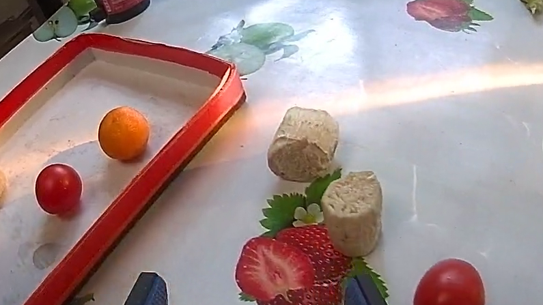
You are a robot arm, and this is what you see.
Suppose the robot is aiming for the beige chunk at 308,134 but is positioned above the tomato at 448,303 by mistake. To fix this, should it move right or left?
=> left
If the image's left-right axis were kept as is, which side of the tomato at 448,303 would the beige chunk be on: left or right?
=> left
